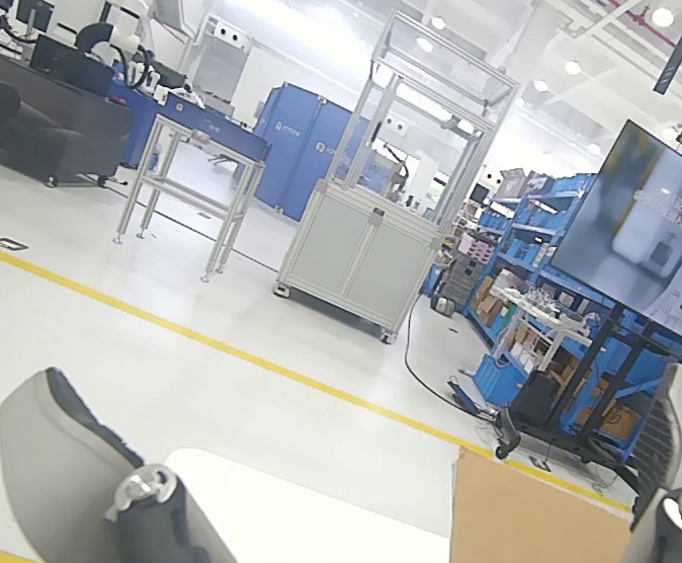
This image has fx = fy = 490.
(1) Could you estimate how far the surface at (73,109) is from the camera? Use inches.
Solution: Around 151.9 inches
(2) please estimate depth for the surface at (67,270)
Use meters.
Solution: Around 2.559 meters
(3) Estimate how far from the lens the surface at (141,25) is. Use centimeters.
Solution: Around 411.4 centimeters
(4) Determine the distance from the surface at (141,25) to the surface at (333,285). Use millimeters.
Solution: Around 2467 millimeters
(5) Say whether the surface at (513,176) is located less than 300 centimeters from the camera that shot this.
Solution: No
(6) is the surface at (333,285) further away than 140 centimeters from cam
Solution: Yes
